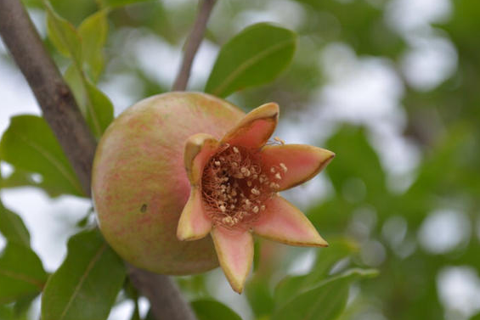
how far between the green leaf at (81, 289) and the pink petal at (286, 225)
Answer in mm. Around 72 millimeters
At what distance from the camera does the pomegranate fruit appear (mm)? Around 271 millimeters
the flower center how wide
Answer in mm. Around 22 millimeters
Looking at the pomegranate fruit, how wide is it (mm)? Around 52 millimeters
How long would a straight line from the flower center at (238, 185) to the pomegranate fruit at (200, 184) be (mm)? Around 29 millimeters
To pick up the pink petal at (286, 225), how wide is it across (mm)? Around 11 millimeters
